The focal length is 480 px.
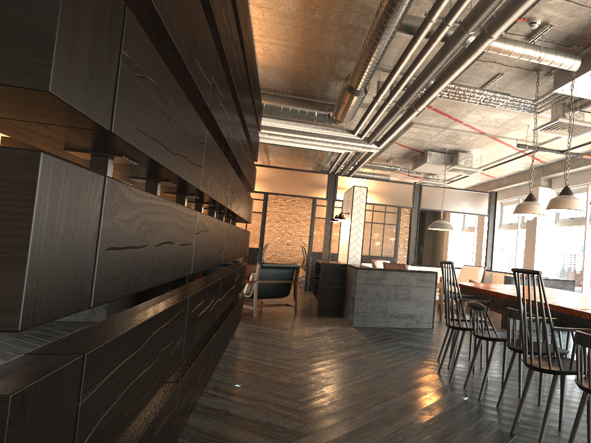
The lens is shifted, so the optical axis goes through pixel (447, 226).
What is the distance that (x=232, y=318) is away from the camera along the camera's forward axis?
4566 millimetres

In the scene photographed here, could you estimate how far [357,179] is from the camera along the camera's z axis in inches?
430

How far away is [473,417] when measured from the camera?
3239mm

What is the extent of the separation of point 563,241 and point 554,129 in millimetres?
4497

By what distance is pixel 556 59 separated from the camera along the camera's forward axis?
4.23 meters

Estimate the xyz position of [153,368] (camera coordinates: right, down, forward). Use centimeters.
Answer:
(-100, 48, 163)

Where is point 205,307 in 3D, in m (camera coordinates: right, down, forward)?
(-1.37, 0.46, 2.72)

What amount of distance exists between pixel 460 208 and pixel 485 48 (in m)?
8.05

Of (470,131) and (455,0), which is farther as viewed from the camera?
(470,131)

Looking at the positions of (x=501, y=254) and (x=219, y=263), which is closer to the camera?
(x=219, y=263)

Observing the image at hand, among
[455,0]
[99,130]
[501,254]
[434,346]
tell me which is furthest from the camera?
[501,254]

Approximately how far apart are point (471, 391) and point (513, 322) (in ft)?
2.81

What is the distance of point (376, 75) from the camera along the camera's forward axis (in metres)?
5.58

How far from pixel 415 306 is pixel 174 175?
5404 millimetres

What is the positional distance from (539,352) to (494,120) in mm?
4840

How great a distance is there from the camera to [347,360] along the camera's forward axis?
15.2 ft

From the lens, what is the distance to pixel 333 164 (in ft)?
31.3

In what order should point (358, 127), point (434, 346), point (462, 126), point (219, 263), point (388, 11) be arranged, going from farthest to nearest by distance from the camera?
point (462, 126), point (358, 127), point (434, 346), point (388, 11), point (219, 263)

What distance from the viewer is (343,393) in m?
3.59

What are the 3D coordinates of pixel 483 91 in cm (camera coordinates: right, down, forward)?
(39, -148, 527)

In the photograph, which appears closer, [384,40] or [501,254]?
[384,40]

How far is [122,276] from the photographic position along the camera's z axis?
1.22 meters

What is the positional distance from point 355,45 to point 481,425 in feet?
12.2
